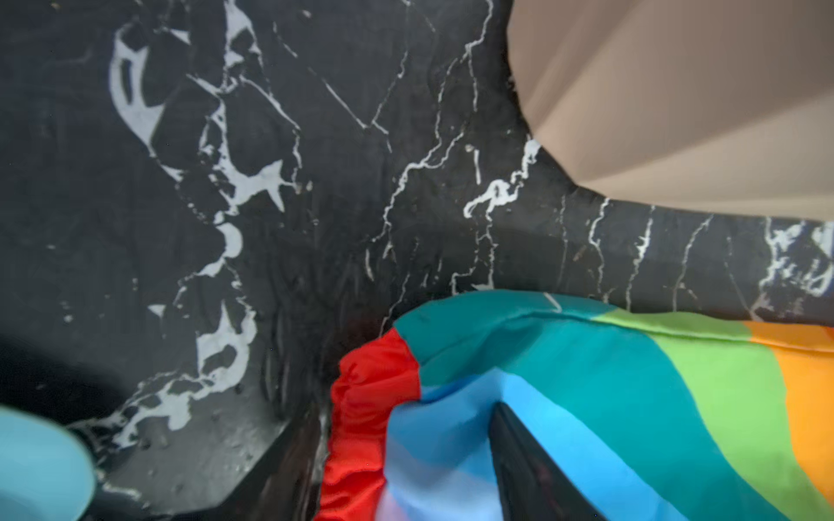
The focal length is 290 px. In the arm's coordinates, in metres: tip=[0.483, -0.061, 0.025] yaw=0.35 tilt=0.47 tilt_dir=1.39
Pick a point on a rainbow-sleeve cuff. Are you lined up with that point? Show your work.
Rainbow-sleeve cuff: pixel (365, 406)
Spot straight below the gripper: (401, 399)
Offset right in the image ≈ -0.015 m
Offset up in the image ≈ 0.012 m (measured parallel to the ground, though from here the point appears below the landing spot)
Image right, in the arm's axes = (cos(yaw), sin(yaw)) = (cos(0.35), sin(0.35)) = (0.939, 0.343)
Image up, in the arm's axes = (-sin(yaw), cos(yaw)) = (-0.343, 0.939)
Move = offset right * image right + offset up * image up = -0.015 * (0.939, 0.343) + 0.012 * (-0.343, 0.939) = (-0.018, 0.006) m
New position = tip + move = (0.483, -0.061) + (-0.018, 0.006) = (0.465, -0.055) m
Distance to move = sqrt((-0.018)^2 + 0.006^2) = 0.019 m
Lined up (within 0.02 m)? 0.019 < 0.02, so yes
